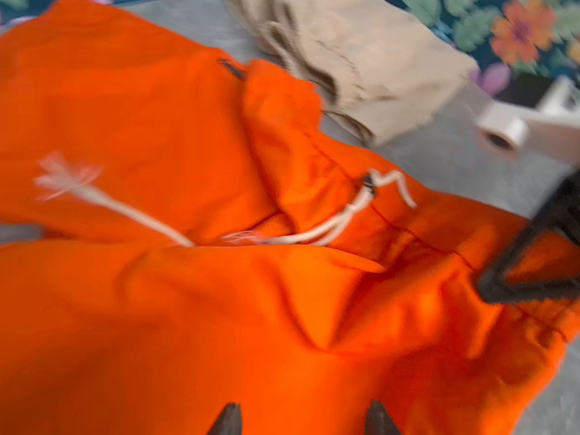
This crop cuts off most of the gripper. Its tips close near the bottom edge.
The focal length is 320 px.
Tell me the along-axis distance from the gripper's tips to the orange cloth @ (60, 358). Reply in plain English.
Roughly 95mm.
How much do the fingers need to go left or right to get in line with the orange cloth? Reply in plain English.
About 159mm to the left, I think.
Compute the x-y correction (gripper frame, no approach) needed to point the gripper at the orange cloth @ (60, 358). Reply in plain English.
It's 159mm to the left and 73mm down in the gripper's frame.
